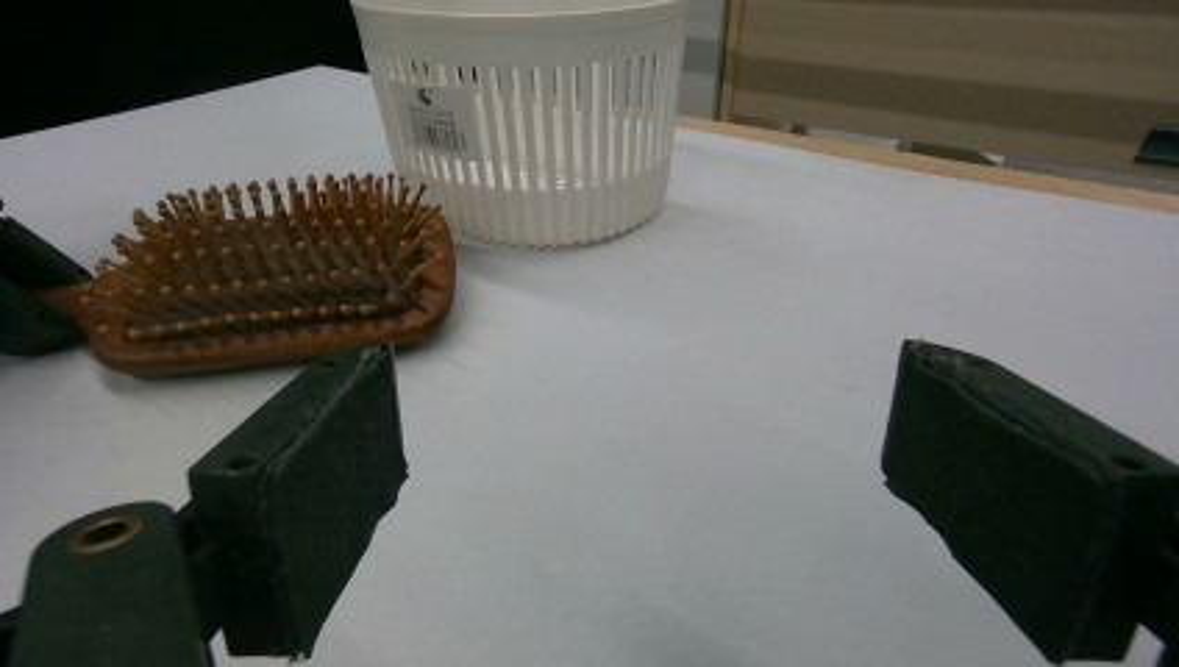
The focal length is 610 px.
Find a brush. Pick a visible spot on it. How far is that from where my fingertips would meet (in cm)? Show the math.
Where the fingertips would meet: at (635, 368), depth ≈ 11.2 cm
Brush: at (265, 279), depth ≈ 21.8 cm
Ahead = object depth - fingertip depth = 21.8 - 11.2 = 10.6 cm
Right of the fingertips ≈ -12.5 cm
Down from the fingertips ≈ -2.6 cm
Straight-line distance = √(ahead² + right² + down²) = √(10.6² + (-12.5)² + (-2.6)²) = 16.6 cm
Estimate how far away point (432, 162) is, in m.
0.27
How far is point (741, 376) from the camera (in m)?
0.21
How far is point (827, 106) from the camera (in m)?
1.34
